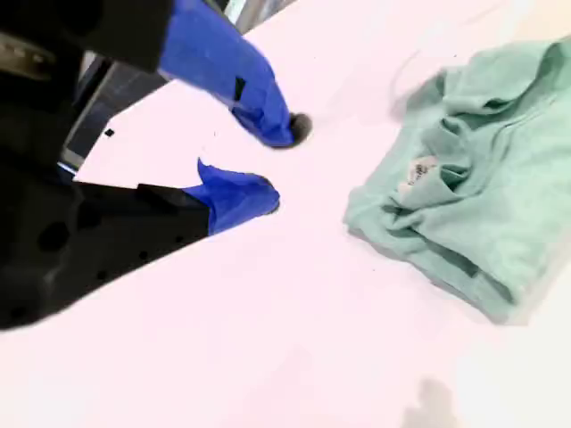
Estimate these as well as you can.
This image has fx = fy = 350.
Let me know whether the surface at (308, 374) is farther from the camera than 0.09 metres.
Yes
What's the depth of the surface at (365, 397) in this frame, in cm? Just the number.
18.0
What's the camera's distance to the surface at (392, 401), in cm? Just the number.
17.3
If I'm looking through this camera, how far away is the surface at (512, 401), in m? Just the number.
0.146
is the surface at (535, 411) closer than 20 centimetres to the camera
Yes
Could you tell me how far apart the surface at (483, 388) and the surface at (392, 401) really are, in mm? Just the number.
42
